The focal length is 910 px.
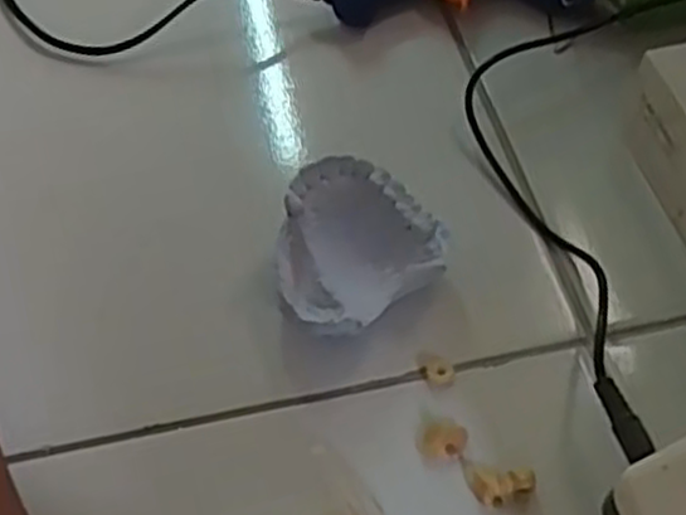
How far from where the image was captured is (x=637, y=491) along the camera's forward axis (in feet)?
0.84

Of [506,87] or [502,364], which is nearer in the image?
[502,364]

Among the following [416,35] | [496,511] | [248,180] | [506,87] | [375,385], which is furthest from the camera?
[248,180]

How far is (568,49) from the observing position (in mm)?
443

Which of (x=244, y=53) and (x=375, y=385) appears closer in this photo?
(x=375, y=385)

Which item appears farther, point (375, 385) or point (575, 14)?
point (575, 14)

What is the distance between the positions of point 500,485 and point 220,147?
290mm

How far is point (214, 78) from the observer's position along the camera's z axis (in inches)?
18.38

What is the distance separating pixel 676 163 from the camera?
36.6cm

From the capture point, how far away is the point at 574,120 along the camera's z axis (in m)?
0.42

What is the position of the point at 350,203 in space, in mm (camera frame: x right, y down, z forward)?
(3, -21, 347)

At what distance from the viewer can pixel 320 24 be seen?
462mm

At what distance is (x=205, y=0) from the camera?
436mm

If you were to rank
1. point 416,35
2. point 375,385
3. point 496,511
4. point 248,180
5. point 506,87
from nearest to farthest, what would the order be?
1. point 496,511
2. point 375,385
3. point 506,87
4. point 416,35
5. point 248,180

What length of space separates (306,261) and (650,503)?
0.15m

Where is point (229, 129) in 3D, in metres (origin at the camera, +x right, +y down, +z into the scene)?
(-0.064, -0.072, 0.513)

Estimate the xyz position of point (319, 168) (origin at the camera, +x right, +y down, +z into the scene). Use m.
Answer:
(-0.009, -0.034, 0.345)

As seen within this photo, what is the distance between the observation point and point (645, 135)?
1.262 ft

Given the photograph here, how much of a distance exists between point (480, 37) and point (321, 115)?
89 millimetres

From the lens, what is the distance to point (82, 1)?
0.72 metres

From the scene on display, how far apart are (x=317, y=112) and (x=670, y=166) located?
0.18 metres

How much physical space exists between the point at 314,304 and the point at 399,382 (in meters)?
0.04

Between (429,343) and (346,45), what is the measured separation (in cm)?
18.2
